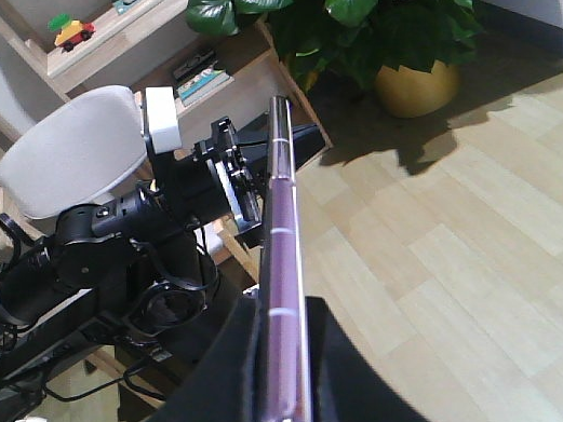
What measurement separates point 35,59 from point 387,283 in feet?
3.942

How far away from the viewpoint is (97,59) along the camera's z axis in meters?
1.598

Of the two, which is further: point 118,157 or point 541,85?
point 541,85

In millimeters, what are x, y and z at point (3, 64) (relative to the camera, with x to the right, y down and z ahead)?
(-928, -493, 1794)

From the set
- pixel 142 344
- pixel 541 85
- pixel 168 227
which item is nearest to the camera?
pixel 168 227

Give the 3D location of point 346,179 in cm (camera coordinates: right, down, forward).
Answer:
(23.3, -11.0, 187.5)

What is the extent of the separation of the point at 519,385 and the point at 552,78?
3.410ft

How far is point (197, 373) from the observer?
0.274 feet

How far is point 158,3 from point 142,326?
4.340ft

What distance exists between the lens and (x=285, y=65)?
5.623ft

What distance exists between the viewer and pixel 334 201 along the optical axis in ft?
6.001

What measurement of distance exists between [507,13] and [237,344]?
2.076 m

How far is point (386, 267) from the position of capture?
1.548 metres

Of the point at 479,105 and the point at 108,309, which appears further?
the point at 479,105

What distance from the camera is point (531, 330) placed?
1.238m

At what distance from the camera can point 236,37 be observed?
6.198ft

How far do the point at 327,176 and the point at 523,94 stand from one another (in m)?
0.692

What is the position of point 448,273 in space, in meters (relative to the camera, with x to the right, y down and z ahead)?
(0.452, 0.169, 1.437)

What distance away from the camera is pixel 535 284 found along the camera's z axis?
1305mm

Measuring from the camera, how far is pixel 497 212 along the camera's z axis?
4.889ft

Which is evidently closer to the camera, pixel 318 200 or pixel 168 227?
pixel 168 227

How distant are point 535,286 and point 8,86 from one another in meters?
1.753

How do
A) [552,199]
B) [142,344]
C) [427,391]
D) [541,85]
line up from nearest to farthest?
1. [142,344]
2. [427,391]
3. [552,199]
4. [541,85]
